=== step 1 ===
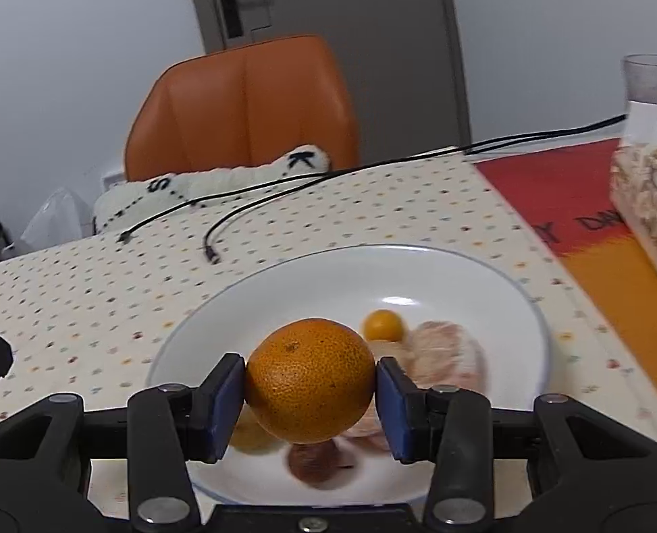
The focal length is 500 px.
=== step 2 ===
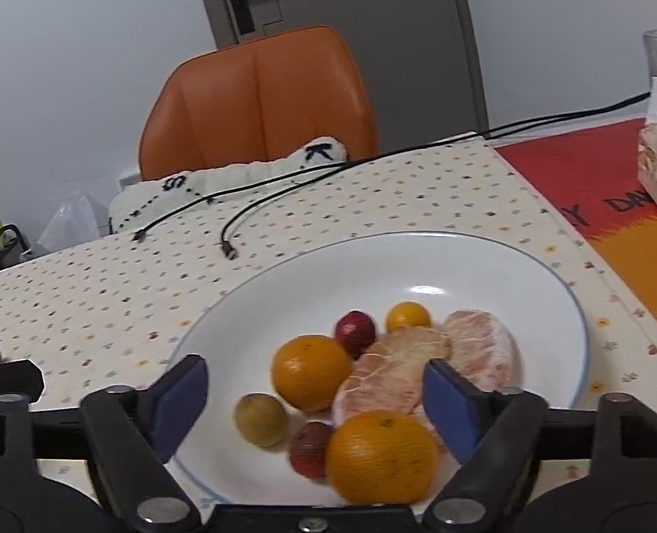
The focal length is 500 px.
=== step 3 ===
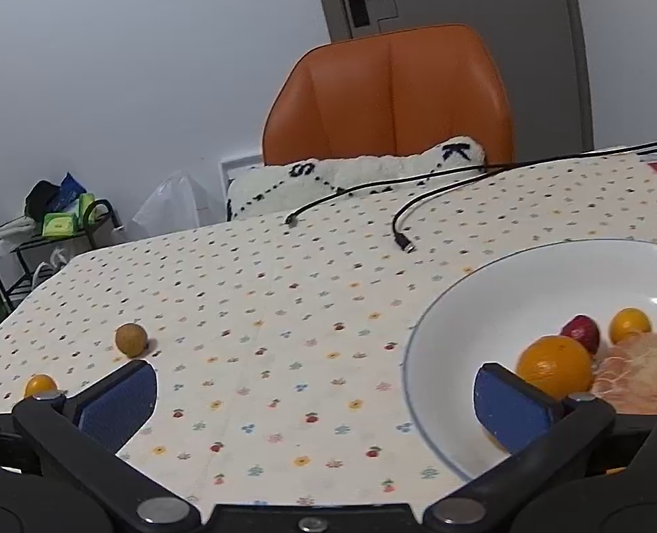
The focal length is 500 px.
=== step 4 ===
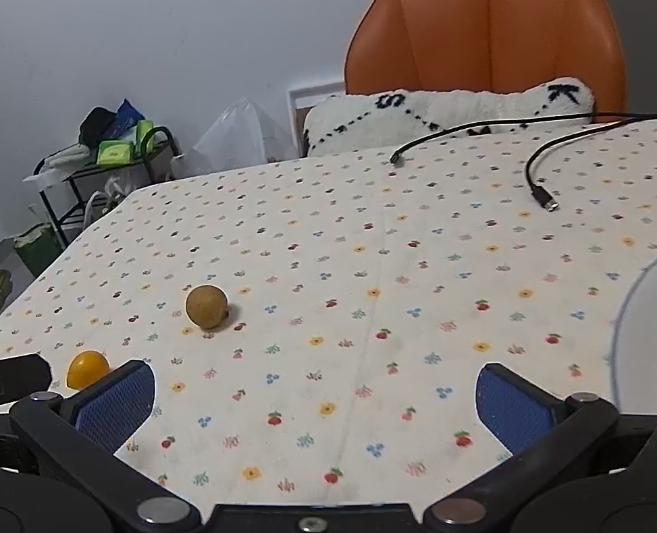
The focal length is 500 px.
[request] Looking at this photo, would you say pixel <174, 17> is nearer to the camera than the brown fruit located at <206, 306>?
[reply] No.
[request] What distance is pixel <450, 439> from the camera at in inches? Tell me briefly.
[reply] The camera is 7.9 inches from pixel <450, 439>.
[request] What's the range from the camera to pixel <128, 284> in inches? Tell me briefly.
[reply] 14.8 inches or so.
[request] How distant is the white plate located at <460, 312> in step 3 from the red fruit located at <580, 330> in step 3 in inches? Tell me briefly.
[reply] Straight line: 2.8 inches.
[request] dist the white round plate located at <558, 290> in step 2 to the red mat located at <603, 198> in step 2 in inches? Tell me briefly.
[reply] The distance is about 7.8 inches.
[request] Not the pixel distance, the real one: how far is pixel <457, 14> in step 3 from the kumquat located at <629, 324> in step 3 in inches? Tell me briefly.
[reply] 61.6 inches or so.
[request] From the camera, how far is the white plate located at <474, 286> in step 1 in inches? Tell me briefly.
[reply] 11.4 inches, roughly.
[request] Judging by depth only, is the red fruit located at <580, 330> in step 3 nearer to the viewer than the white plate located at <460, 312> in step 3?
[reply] Yes.
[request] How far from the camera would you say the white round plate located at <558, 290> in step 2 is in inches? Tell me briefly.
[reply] About 9.1 inches.
